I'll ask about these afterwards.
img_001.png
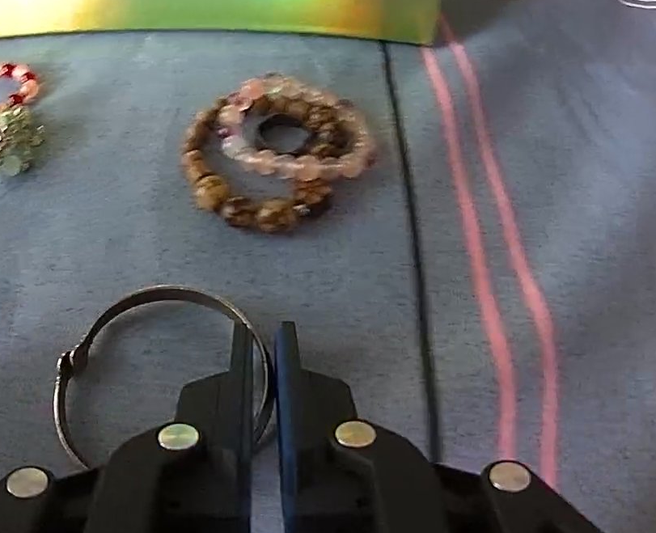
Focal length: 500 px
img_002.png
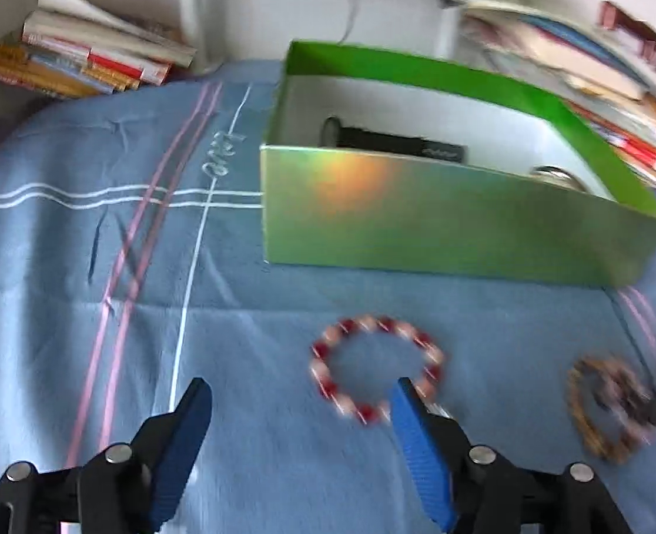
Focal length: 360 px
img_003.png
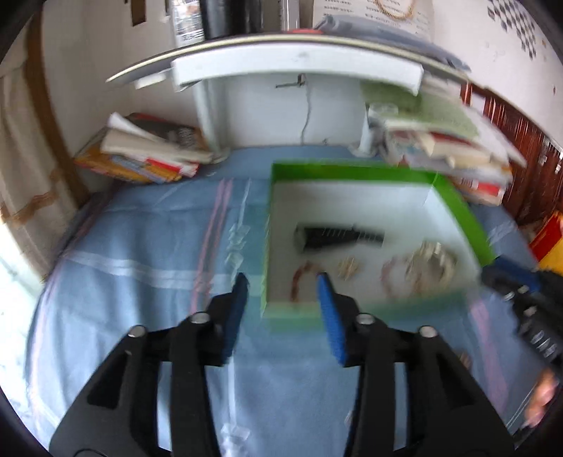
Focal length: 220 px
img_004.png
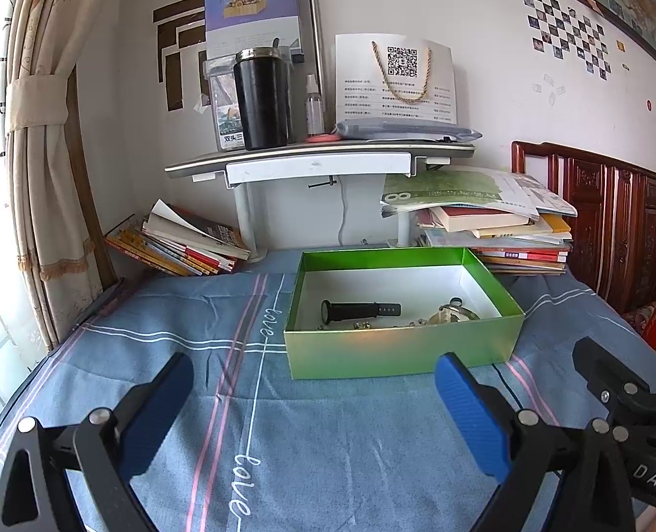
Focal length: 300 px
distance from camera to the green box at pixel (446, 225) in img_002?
6.8 inches

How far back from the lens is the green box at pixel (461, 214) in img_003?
9.1 inches

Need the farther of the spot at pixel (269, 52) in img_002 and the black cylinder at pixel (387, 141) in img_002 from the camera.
The spot at pixel (269, 52) in img_002

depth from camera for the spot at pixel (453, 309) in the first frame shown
5.7 inches

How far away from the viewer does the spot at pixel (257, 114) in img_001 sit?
7.1 inches

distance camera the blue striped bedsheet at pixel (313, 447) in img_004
9.7 inches

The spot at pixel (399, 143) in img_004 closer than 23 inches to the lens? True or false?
True

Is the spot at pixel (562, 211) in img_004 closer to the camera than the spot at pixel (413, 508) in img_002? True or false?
False

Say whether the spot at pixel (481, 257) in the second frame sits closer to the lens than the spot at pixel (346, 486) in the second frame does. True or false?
False

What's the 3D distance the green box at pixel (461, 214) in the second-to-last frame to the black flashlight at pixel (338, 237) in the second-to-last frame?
7.6 inches

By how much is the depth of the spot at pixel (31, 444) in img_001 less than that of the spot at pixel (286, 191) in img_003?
7.7 inches

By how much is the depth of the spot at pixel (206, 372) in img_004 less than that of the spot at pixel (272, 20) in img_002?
4.0 inches

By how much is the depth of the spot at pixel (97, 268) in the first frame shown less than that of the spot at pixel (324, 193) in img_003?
6.5 inches

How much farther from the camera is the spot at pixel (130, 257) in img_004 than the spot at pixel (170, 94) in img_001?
15.1 inches

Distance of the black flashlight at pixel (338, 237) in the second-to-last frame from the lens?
10.3 inches

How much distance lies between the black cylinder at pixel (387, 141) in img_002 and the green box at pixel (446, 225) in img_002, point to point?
4.6 inches

